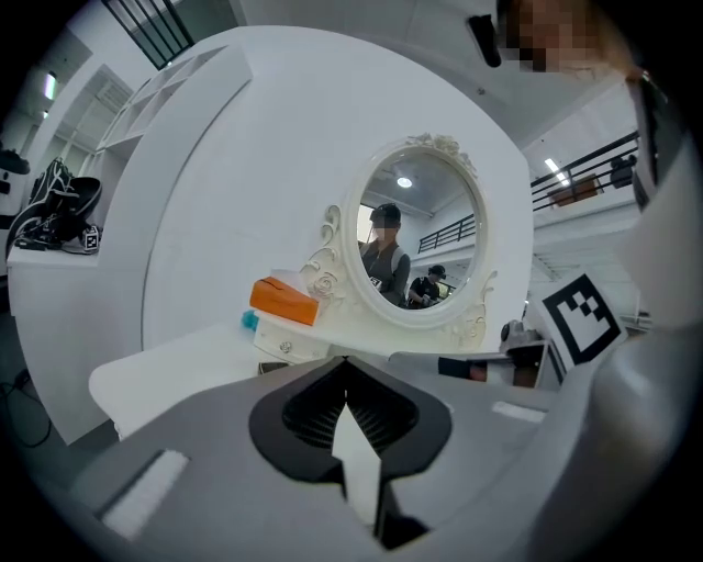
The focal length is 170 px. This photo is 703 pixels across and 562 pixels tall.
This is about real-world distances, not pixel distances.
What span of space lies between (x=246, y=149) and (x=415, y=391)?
0.813 meters

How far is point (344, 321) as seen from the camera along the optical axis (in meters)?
0.462

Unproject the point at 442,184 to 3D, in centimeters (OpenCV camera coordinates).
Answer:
(34.9, -35.5, 51.6)

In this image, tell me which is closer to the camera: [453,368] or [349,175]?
[453,368]

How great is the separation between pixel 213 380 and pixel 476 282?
0.722 metres

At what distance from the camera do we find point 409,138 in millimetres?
453

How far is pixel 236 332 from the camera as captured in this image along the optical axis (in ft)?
1.223

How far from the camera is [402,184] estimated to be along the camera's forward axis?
502mm

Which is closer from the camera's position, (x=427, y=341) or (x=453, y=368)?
(x=453, y=368)

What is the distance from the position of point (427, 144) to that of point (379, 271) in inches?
19.58

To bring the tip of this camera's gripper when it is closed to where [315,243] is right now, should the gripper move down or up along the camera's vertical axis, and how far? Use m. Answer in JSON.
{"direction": "up", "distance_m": 0.163}

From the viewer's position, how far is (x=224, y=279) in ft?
1.572

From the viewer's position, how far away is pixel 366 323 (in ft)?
1.527

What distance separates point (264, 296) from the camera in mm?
339

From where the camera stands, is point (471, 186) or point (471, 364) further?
point (471, 186)

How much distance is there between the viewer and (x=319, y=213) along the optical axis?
1.569ft

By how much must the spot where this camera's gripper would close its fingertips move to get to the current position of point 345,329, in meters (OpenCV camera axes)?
(-0.014, 0.087, 0.351)

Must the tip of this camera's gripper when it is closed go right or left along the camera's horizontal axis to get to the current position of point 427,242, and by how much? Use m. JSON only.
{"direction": "right", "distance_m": 0.261}

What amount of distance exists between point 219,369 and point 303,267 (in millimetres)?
313

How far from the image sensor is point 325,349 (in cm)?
35.1

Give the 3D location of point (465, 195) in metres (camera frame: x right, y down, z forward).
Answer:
(0.450, -0.326, 0.518)

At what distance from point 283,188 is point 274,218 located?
110mm

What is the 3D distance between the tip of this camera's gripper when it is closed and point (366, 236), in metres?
0.401

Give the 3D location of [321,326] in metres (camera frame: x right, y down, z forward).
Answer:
(-0.065, 0.114, 0.400)

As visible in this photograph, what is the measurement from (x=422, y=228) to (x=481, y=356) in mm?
511
